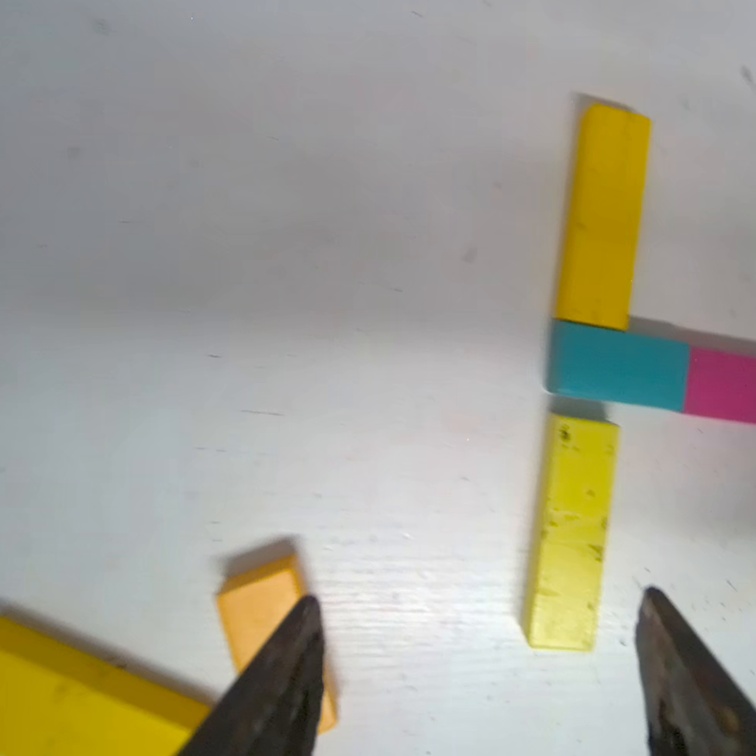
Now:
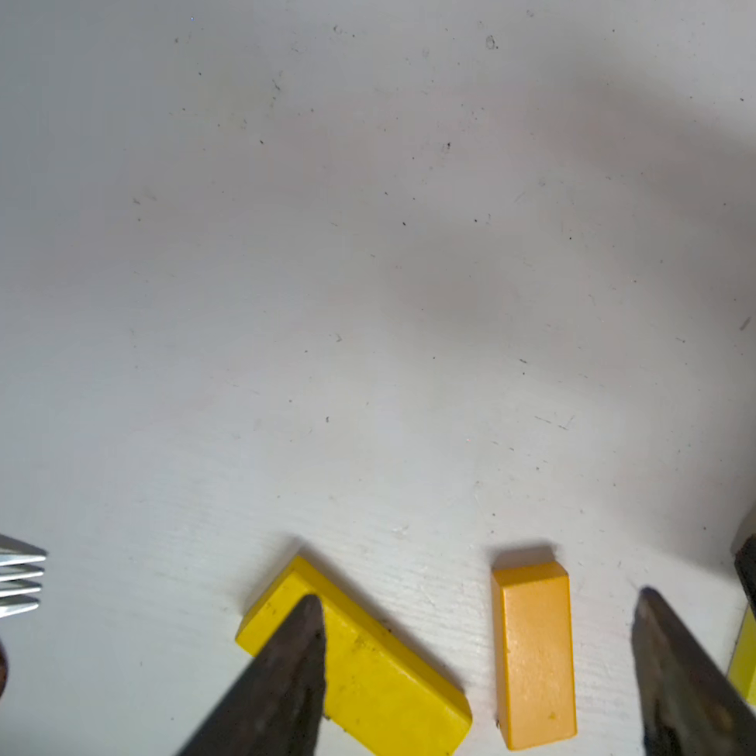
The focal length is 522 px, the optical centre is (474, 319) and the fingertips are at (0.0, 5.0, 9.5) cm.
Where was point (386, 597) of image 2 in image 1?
[111, 633]
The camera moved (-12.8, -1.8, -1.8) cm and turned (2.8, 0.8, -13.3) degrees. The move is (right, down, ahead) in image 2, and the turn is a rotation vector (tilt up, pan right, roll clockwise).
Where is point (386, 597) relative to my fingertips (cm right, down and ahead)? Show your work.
Match in image 1: (111, 633)
Lens distortion: small
Without the rotation = (111, 633) rotated by (-2.8, -0.8, 13.3) degrees = (22, 575)
Shift in x = 22 − 386 = -364 px
Pixels from centre = 22 − 474 = -452 px
Depth = (focal length × move right − pixels from centre × move ahead) / shift = (522 × (-12.8) − (-452) × (-1.8)) / (-364) = (-6681.6 − 813.6) / (-364) = -7495.2 / (-364) = 20.6 cm
Right of the camera ≈ -3.4 cm
Down from the camera ≈ 10.3 cm
From the fingertips = (right, down, depth) − fingertips = (-3.4, 10.3, 20.6) − (0.0, 5.0, 9.5) = (-3.4, 5.3, 11.1) cm
Is that point where the fingertips would close? no
